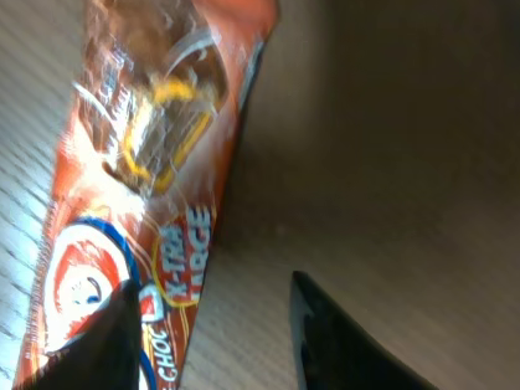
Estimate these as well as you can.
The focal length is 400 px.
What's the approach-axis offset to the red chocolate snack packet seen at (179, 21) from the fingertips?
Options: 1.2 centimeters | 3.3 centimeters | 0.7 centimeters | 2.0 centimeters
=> 3.3 centimeters
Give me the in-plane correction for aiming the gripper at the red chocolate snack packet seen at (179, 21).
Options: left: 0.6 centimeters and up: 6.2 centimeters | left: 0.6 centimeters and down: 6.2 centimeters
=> left: 0.6 centimeters and up: 6.2 centimeters
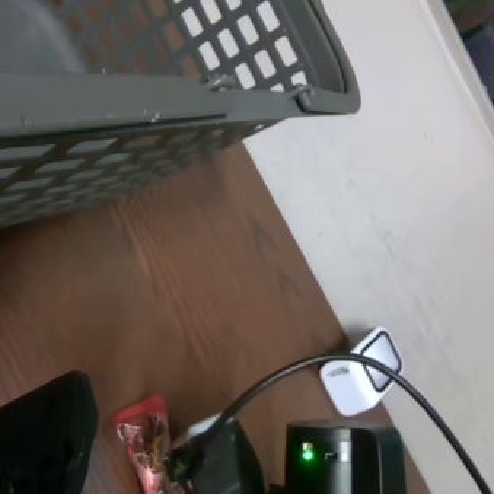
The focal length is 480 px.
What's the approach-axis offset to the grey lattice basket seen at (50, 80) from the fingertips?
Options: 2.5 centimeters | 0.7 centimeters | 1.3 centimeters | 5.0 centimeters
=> 5.0 centimeters
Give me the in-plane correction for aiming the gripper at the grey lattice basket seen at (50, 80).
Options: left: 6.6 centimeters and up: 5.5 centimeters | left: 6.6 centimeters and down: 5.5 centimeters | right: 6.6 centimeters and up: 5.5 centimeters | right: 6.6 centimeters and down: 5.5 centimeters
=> left: 6.6 centimeters and up: 5.5 centimeters
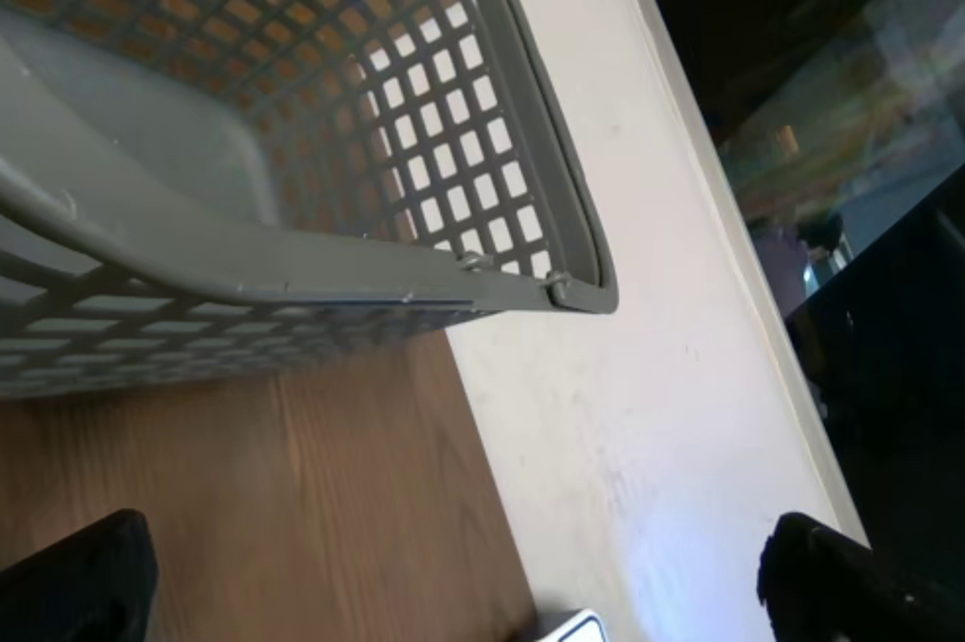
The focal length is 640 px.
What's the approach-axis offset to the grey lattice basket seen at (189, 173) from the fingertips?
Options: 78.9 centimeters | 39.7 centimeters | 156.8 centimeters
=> 39.7 centimeters
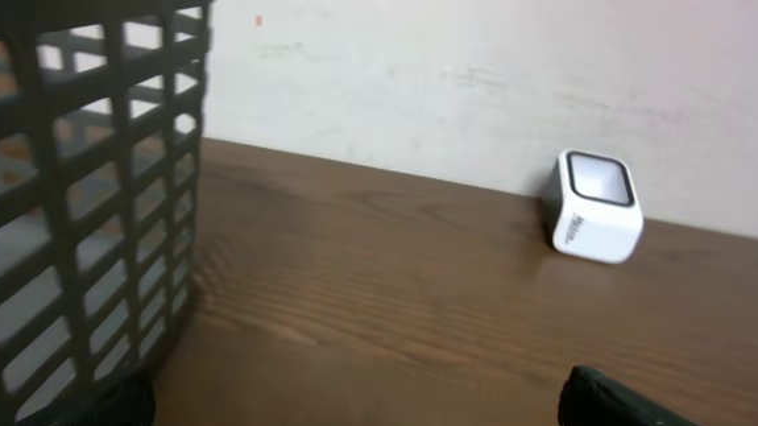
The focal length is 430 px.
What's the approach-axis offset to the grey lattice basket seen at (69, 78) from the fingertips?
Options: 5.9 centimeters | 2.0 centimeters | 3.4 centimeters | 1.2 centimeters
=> 5.9 centimeters
